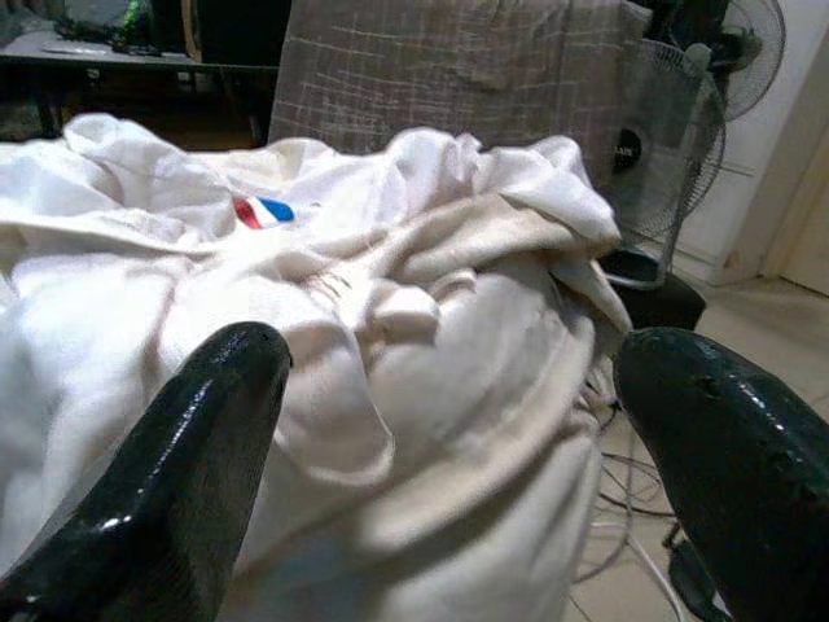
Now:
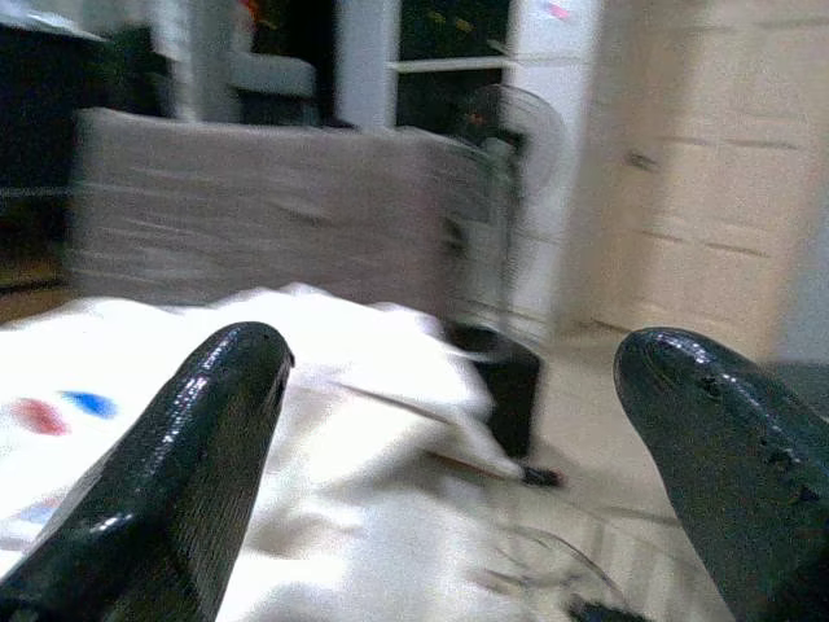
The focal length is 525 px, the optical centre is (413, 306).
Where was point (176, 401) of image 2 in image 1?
on the gripper
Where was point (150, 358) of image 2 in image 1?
[325, 182]
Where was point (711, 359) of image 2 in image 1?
on the gripper
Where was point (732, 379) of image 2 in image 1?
on the gripper
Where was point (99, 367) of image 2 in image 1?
[284, 183]
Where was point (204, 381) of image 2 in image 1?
on the gripper
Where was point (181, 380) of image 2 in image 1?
on the gripper
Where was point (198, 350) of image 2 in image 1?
on the gripper
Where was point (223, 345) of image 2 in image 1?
on the gripper
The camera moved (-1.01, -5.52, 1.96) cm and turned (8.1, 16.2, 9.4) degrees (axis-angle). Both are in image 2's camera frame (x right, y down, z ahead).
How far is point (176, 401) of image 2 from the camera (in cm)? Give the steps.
Match in image 1: it moves with the camera, so can't triangulate
Depth by eye ≈ 7.0 cm
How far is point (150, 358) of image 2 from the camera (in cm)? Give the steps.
Match in image 1: (325, 182)
Lens distortion: small
Without the rotation = (325, 182) rotated by (-8.1, -16.2, -9.4) degrees = (149, 280)
Disparity in y = 280 − 358 = -78 px
Pixels from centre = 280 − 306 = -26 px
Depth = (focal length × move down − pixels from centre × move ahead) / disparity = (525 × (-5.52) − (-26) × 1.96) / (-78) = (-2898 − (-50.96)) / (-78) = -2847.04 / (-78) = 36.5 cm
